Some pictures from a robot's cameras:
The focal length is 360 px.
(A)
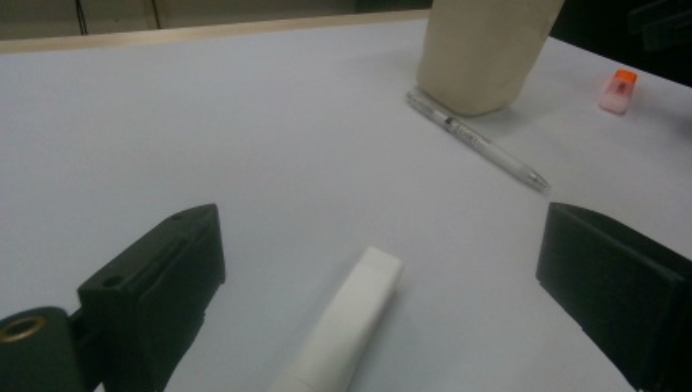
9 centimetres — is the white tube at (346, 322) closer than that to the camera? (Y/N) N
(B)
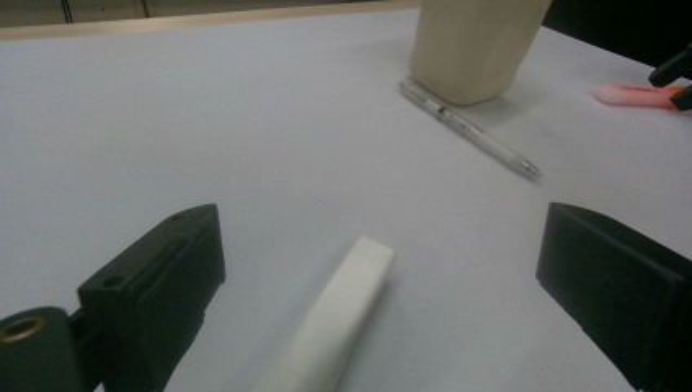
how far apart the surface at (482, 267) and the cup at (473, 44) 18.0 centimetres
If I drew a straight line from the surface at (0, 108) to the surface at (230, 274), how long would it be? 21.0 centimetres
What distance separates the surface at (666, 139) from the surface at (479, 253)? 27.6 centimetres
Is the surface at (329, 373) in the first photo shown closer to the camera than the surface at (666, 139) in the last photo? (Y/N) Y
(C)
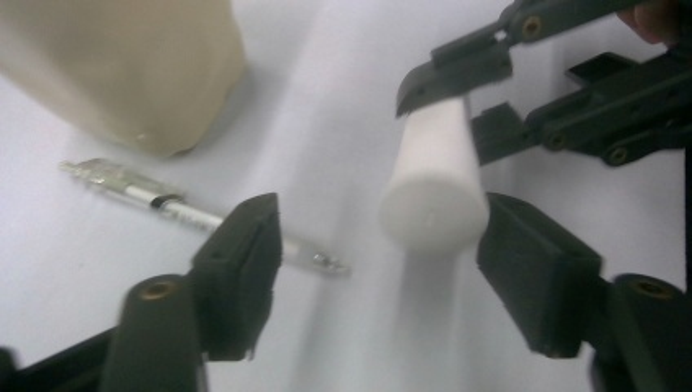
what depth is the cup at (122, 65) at 12.0 centimetres
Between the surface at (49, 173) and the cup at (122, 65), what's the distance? 10.0 centimetres
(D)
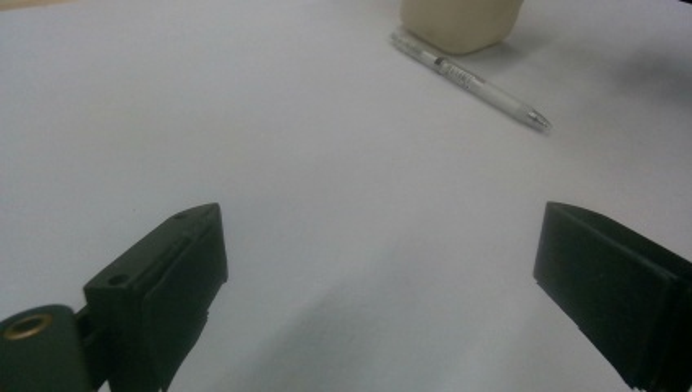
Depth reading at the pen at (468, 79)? 25.7 centimetres
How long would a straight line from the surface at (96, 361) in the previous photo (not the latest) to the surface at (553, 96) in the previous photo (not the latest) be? 23.6 centimetres
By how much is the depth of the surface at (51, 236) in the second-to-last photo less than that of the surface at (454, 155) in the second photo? 9.6 centimetres
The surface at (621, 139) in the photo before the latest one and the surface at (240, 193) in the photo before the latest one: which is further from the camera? the surface at (240, 193) in the photo before the latest one
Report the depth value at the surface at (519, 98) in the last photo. 26.2 centimetres
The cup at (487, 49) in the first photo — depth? 27.5 centimetres
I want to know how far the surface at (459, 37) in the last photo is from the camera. 27.7 centimetres
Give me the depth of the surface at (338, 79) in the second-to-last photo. 20.6 centimetres
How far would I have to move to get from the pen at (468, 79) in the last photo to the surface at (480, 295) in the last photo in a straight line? 16.7 centimetres
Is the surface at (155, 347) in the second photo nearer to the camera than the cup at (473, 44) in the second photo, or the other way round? the surface at (155, 347) in the second photo
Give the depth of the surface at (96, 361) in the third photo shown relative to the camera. 6.0 centimetres
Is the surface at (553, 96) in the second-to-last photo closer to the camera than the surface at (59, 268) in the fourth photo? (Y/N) N
